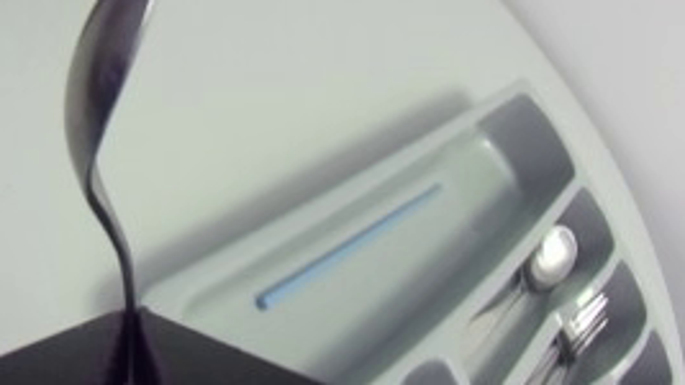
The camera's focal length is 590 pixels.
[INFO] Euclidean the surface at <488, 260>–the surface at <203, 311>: 0.18 metres
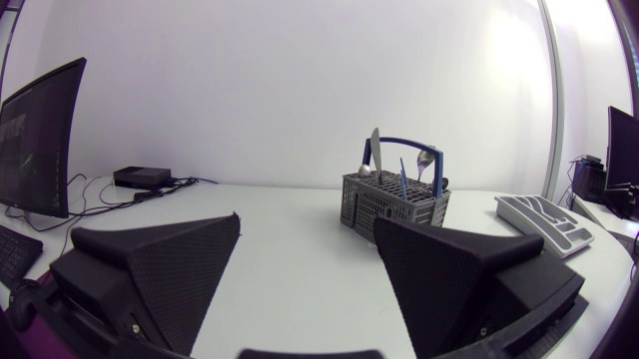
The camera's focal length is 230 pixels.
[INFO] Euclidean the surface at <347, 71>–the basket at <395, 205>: 0.53 metres
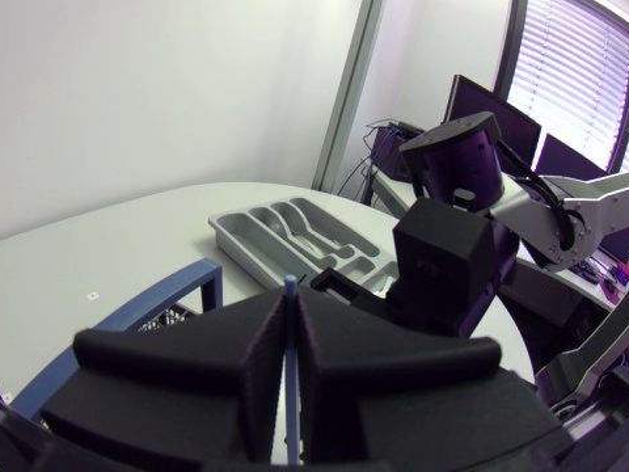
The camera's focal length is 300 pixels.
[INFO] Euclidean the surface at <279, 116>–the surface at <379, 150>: 0.58 metres
